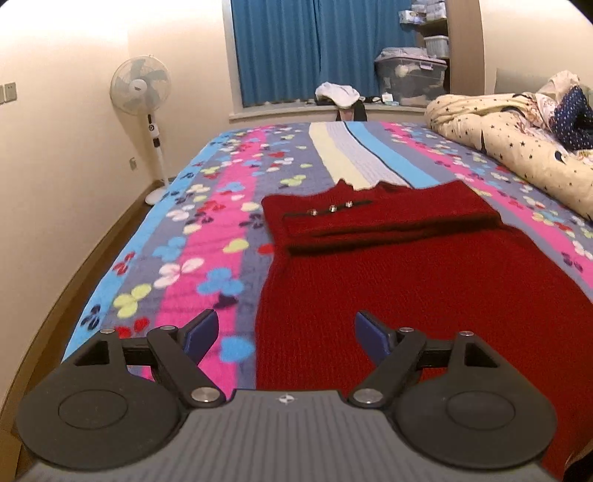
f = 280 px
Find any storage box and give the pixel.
(411, 80)
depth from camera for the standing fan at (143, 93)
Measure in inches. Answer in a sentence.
The depth is 57.3 inches.
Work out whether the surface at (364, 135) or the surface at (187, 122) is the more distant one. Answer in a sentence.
The surface at (187, 122) is farther.
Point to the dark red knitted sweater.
(426, 282)
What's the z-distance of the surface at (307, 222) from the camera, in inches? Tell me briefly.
About 17.6 inches from the camera.
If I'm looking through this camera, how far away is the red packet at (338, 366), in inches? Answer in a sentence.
I can't see the red packet here.
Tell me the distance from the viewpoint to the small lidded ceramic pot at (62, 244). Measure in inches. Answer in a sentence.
I can't spot any small lidded ceramic pot.
